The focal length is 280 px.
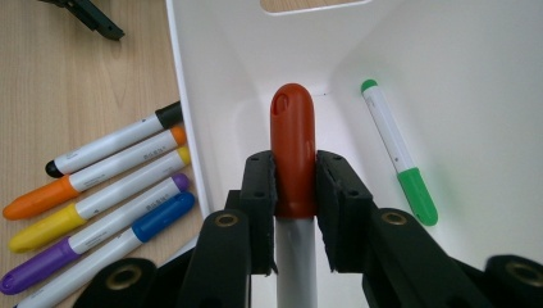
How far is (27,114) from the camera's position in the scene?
0.23 meters

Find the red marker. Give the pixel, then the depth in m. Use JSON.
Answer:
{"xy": [292, 150], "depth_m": 0.099}

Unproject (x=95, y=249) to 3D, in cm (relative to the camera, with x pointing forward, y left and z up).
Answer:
(19.7, 12.5, -6.8)

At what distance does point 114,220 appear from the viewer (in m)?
0.20

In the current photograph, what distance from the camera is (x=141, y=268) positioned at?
0.06 metres

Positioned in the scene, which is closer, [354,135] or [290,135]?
[290,135]

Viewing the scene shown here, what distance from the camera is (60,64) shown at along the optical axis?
245mm

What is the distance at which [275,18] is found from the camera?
6.99 inches

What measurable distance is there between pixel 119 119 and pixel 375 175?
8.72 inches

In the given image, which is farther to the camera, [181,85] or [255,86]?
[255,86]

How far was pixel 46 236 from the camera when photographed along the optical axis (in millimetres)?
191

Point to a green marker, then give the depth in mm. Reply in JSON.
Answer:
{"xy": [398, 150], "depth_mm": 231}

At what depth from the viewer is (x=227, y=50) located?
18.8cm

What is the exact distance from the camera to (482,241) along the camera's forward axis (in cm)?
19.8

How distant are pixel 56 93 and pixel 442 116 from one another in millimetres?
314

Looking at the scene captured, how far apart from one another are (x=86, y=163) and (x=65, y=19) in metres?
0.15

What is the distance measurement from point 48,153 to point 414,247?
0.27 meters

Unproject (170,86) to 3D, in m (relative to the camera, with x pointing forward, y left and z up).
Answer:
(0.250, 0.090, 0.061)

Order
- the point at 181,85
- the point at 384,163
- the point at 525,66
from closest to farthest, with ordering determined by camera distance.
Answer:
the point at 181,85 < the point at 525,66 < the point at 384,163
